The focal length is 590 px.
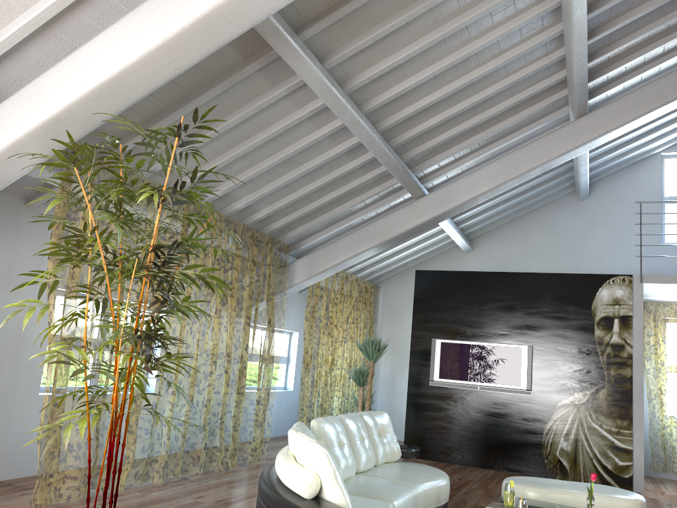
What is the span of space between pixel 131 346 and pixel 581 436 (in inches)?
238

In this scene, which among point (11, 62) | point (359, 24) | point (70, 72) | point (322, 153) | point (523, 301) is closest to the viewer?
point (70, 72)

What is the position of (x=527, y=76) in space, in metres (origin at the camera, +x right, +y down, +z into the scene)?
(1.85, -1.73, 5.73)

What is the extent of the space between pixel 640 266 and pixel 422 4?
190 inches

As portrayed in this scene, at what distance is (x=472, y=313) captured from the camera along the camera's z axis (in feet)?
26.5

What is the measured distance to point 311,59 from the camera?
4.20 metres

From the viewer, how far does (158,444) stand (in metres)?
8.60

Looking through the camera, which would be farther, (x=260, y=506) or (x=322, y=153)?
(x=322, y=153)

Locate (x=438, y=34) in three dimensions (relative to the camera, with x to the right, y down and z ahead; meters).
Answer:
(0.80, -1.75, 4.69)

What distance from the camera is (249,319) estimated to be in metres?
13.7

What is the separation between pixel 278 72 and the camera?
179 inches

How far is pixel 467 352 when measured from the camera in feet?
26.1

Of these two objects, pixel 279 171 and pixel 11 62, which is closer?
pixel 11 62

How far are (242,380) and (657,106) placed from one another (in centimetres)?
1020

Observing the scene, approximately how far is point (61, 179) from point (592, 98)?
5.74 metres

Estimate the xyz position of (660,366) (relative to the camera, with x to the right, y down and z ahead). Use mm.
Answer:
(7123, 2482, 12984)

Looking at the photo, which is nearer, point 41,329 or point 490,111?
point 41,329

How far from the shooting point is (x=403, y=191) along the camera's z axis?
732cm

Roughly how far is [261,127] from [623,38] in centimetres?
371

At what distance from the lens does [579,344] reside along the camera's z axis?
7.48m

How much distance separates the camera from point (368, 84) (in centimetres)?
507

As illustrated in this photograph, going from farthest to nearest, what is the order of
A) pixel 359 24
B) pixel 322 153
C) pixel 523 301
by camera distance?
pixel 523 301, pixel 322 153, pixel 359 24

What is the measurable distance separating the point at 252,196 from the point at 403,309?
484 centimetres
